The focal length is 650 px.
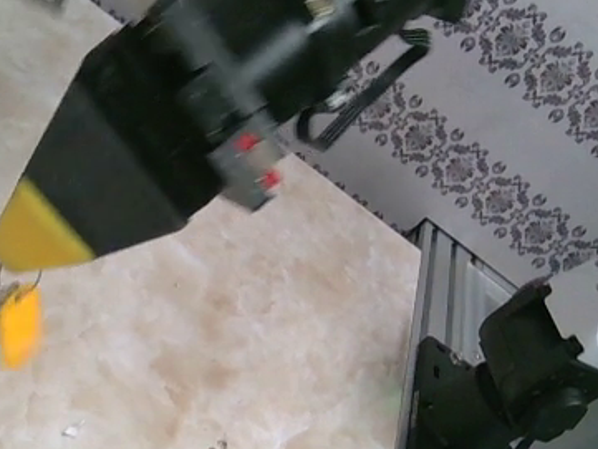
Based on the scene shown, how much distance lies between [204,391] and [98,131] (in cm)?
25.8

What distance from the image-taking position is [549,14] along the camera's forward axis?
26.60 inches

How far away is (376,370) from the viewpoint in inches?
21.73

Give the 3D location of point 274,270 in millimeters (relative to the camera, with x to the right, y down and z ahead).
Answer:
(-22, 40, 559)

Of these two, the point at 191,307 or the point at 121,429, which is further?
the point at 191,307

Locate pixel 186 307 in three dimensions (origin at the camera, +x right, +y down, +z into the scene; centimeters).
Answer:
(-8.2, 6.0, 46.5)

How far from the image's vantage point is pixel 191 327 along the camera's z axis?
456 mm

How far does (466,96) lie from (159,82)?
0.566m

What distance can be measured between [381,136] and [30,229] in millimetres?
594

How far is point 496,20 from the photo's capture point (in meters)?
0.688

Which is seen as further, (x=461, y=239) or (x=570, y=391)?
(x=461, y=239)

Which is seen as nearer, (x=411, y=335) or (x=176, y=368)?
(x=176, y=368)

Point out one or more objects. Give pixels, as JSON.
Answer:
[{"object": "key", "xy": [17, 323]}]

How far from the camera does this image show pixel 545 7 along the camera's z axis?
2.212ft

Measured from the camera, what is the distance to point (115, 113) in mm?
210

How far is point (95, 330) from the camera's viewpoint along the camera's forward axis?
1.318 feet

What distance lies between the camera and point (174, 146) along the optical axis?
0.218 metres

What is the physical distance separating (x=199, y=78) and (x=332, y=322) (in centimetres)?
39.3
